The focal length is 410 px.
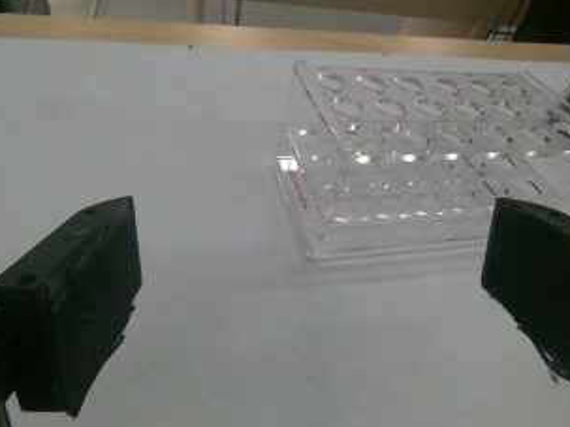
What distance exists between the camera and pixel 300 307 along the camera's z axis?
0.199m

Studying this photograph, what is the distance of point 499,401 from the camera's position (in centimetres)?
18.4

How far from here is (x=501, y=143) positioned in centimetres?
20.2

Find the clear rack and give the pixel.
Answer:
(435,162)

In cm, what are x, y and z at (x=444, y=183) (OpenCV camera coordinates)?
(8.4, -1.6, 21.8)

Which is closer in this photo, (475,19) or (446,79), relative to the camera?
(446,79)

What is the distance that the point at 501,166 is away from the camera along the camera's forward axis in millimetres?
218

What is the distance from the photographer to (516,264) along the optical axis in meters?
0.093

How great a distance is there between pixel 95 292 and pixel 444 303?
0.189 metres

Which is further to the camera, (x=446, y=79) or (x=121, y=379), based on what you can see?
(x=446, y=79)

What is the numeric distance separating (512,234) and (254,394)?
11.9 cm

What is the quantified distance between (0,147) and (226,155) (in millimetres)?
137

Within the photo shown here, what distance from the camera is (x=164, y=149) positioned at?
0.864ft

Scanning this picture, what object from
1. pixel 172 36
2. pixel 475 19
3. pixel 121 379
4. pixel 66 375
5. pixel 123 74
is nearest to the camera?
pixel 66 375

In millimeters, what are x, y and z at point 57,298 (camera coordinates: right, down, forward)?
(-36, 13, 62)

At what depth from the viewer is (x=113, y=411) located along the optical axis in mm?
152

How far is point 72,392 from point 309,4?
1.664 metres

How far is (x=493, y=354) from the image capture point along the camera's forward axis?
0.200 m
